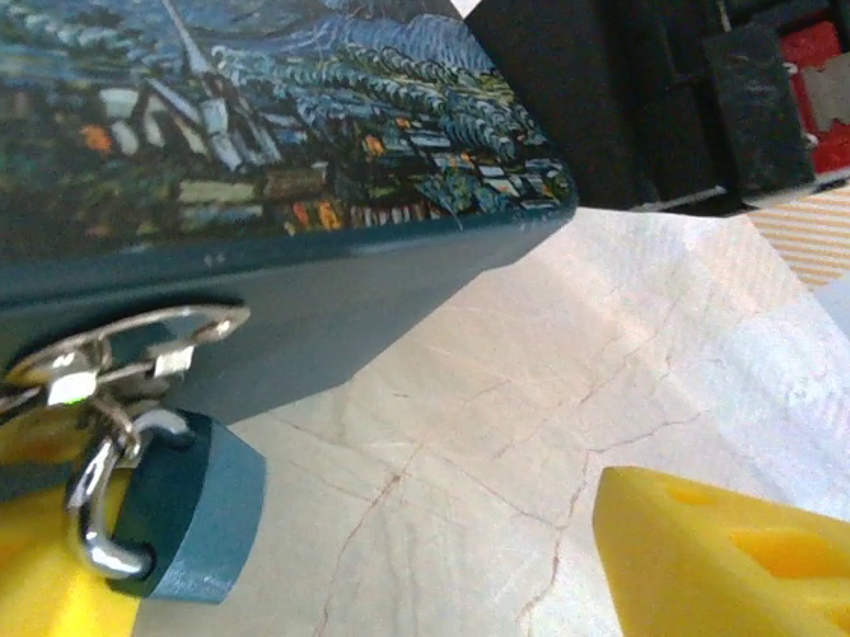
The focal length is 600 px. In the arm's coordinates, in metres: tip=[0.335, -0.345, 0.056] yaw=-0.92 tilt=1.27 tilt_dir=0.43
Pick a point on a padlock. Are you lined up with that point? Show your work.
Padlock: at (185, 534)
Spot straight below the gripper: (264, 564)
Gap right in the picture: about -0.029 m
Gap up in the picture: about -0.010 m (measured parallel to the ground, though from here the point appears above the landing spot)
Picture right, in the arm's axes = (cos(yaw), sin(yaw)) = (cos(-0.92), sin(-0.92)) = (0.606, -0.796)
Picture up, in the arm's axes = (-sin(yaw), cos(yaw)) = (0.796, 0.606)
Move = gap right * picture right + gap up * picture up = -0.029 * (0.606, -0.796) + (-0.010) * (0.796, 0.606) = (-0.026, 0.017) m
New position = tip + move = (0.335, -0.345) + (-0.026, 0.017) = (0.309, -0.328) m
Distance to move = sqrt((-0.026)^2 + 0.017^2) = 0.031 m
Lined up (within 0.02 m)? 0.031 >= 0.02, so no
